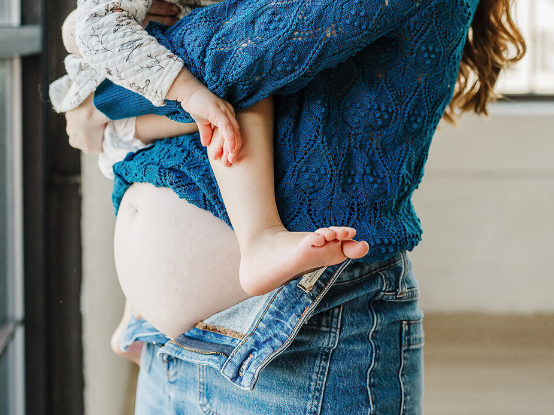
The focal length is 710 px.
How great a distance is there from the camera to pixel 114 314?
2.35 meters

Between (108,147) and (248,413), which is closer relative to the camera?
(248,413)

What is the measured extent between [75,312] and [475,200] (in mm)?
2389

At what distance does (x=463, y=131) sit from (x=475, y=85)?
8.11ft

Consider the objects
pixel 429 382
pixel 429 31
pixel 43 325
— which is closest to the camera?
pixel 429 31

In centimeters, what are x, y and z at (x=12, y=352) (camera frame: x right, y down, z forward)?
(-55, 30, 144)

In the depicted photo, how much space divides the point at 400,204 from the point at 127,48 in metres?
0.33

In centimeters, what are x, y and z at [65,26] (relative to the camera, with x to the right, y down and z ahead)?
(-26, -22, 87)

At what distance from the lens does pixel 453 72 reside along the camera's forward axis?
759mm

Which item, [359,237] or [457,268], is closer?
[359,237]

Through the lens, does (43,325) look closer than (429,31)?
No

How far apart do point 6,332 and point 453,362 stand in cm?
218

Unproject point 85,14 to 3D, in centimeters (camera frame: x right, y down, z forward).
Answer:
(-20, -20, 74)

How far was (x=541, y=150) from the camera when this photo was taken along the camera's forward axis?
3384 mm

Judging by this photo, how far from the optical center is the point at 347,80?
72 cm

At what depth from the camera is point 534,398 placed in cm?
277

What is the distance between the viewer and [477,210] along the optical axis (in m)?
3.44

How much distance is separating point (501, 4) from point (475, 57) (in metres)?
0.07

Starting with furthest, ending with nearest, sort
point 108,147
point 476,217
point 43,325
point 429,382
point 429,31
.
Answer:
point 476,217, point 429,382, point 43,325, point 108,147, point 429,31

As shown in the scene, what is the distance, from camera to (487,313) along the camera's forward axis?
11.4ft

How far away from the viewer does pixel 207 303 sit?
0.78m

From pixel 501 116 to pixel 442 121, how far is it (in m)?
0.28

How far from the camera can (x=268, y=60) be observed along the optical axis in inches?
25.8
